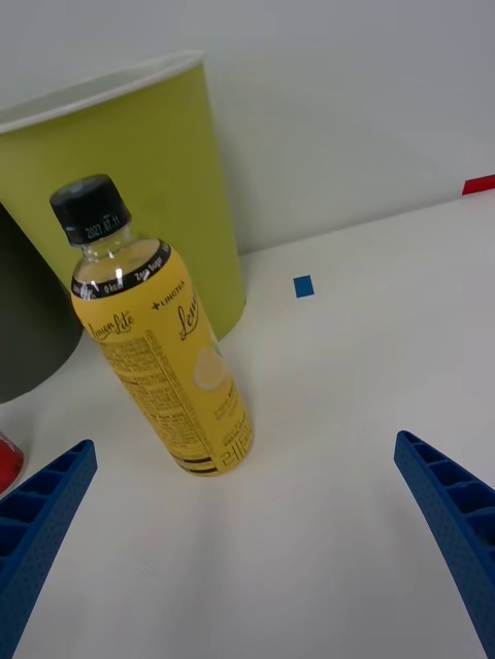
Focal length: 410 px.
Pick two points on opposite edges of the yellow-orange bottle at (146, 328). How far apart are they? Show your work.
Physical size ≈ 5.8 cm
Opposite edges: (100, 348), (200, 305)
Size in the image = √((200 − 100)² + (348 − 305)²) = 109 px
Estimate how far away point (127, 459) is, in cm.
32.0
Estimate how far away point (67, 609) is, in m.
0.25
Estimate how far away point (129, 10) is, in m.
0.35
